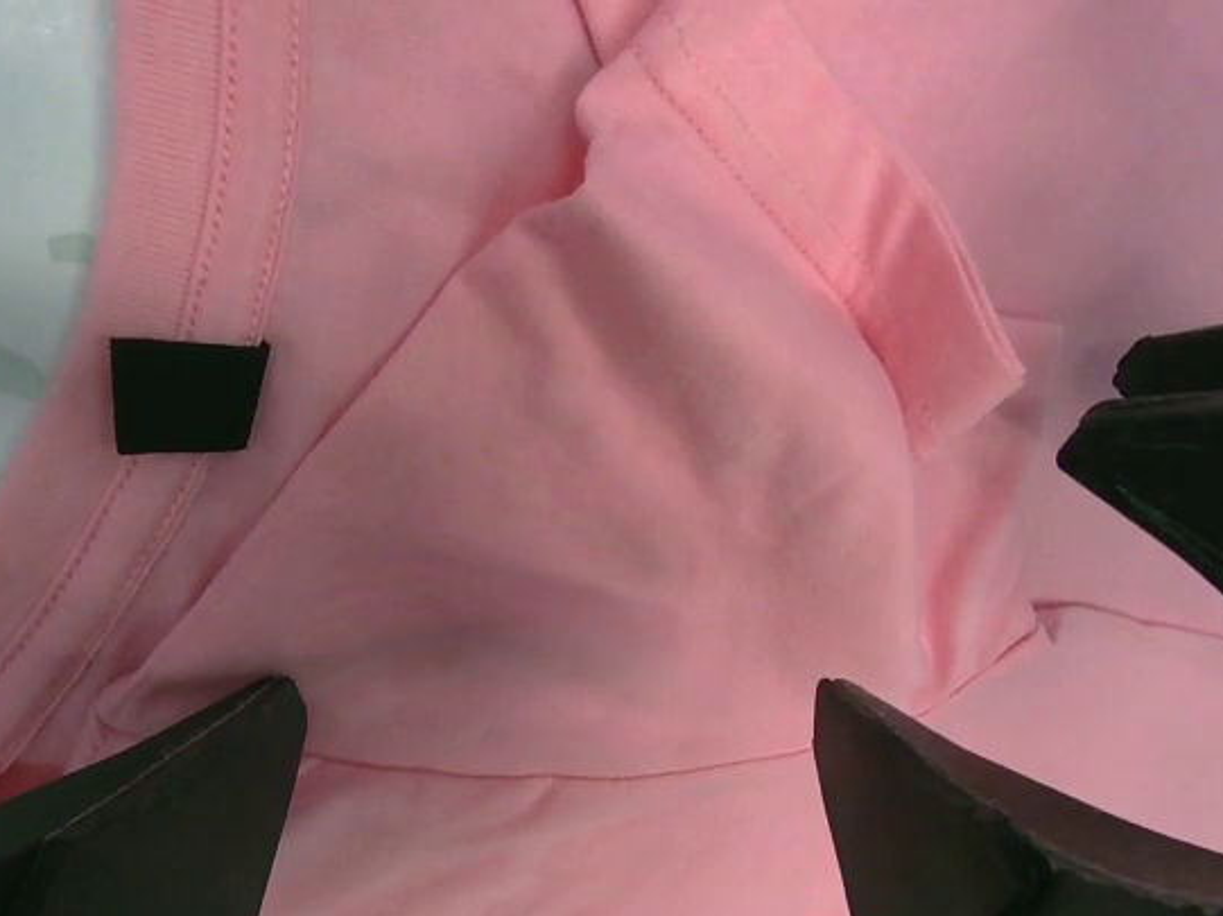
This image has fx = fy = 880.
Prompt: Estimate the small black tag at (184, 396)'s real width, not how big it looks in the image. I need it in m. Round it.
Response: 0.02 metres.

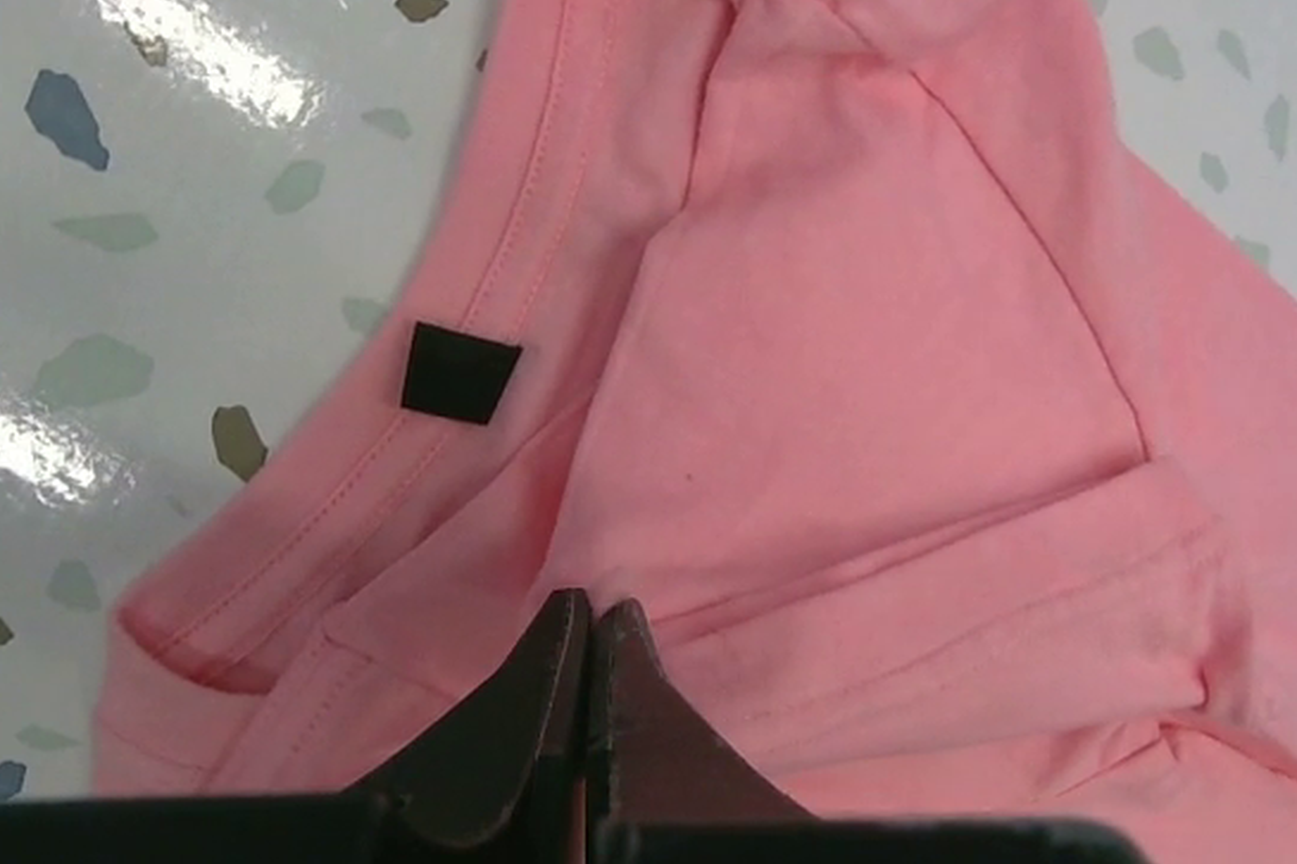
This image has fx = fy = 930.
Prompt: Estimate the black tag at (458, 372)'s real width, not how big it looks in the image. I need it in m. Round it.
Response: 0.02 metres.

